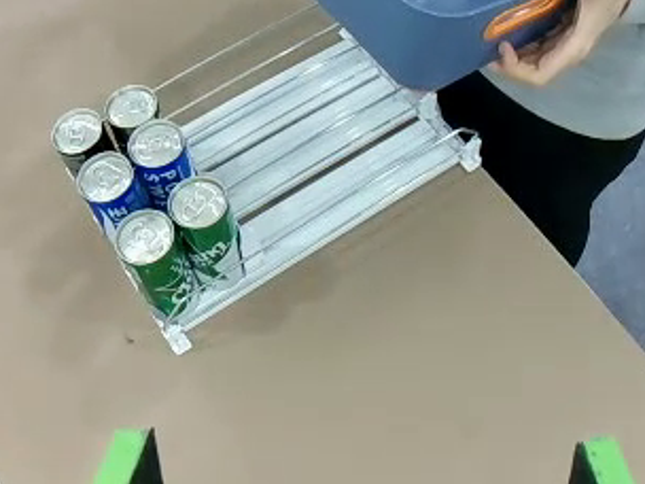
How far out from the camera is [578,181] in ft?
3.300

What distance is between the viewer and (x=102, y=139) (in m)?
0.720

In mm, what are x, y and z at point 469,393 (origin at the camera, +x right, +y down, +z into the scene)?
(138, 143, 701)

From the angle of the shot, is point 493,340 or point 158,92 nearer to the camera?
point 493,340

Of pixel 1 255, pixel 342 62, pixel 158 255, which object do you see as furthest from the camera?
pixel 342 62

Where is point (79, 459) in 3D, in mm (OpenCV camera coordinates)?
(-233, 207, 684)

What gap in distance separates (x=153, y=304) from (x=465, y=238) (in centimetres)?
31.9

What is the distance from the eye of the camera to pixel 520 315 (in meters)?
0.734

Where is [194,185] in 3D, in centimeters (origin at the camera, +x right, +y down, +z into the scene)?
(-11.0, -4.8, 64.9)

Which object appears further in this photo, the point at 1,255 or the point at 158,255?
the point at 1,255

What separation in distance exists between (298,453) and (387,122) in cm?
37.2

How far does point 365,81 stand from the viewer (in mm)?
861

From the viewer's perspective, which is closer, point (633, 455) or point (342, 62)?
point (633, 455)

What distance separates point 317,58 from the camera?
34.66 inches

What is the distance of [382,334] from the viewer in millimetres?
732

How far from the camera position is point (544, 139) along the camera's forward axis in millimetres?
950

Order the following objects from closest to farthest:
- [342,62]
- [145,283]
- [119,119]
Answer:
1. [145,283]
2. [119,119]
3. [342,62]

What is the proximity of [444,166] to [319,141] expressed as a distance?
0.138 metres

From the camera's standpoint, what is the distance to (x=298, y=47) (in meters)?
0.899

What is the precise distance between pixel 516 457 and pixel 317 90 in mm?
457

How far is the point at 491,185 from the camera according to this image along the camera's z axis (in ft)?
2.630

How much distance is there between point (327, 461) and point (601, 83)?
505 millimetres

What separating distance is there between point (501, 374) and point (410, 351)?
3.57 inches
